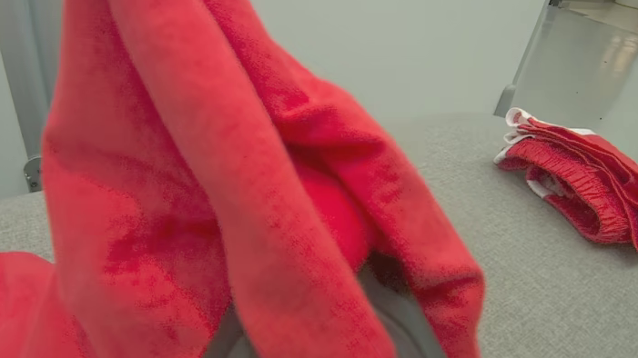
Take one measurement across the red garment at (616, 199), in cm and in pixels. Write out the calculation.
True size ≈ 6.3 cm
Edge pixels: (595, 241), (635, 163)
Apparent size = √((635 - 595)² + (241 - 163)²) = 88 px
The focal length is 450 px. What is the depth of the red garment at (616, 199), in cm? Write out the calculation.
Distance from the camera = focal length × true size / apparent size = 450 × 6.3 / 88 = 32.2 cm
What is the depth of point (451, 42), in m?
0.904
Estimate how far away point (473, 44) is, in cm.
94.4
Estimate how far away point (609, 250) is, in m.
0.327
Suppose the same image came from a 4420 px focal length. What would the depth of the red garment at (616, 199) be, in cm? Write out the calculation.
Distance from the camera = focal length × true size / apparent size = 4420 × 6.3 / 88 = 316.4 cm
